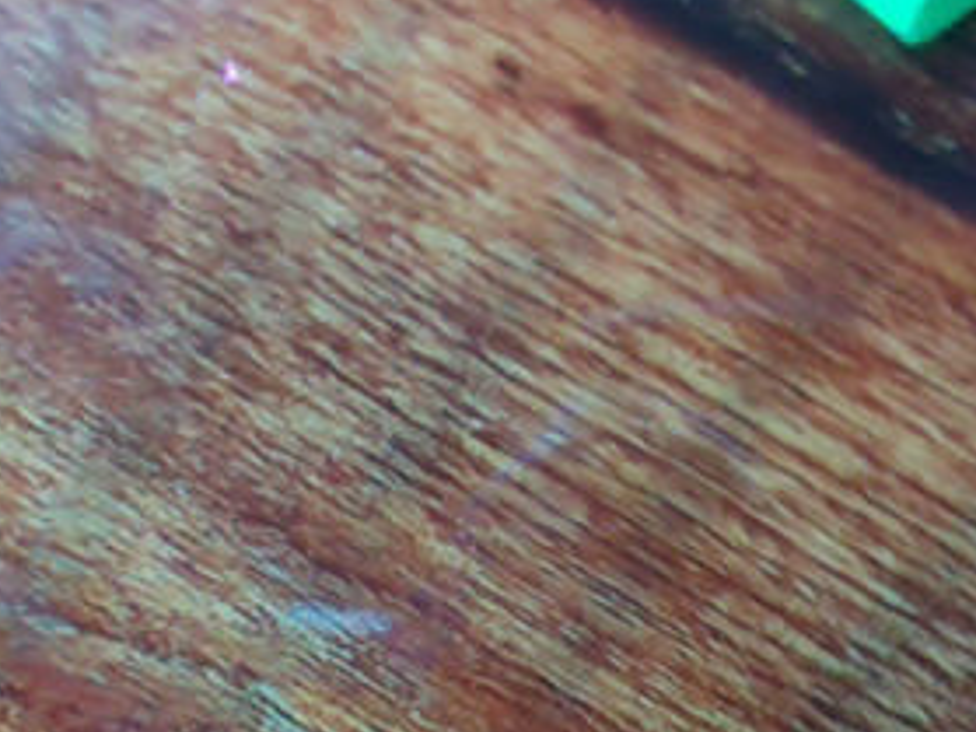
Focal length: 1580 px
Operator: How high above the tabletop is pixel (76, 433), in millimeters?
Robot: 0 mm
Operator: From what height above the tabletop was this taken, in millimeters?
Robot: 254 mm
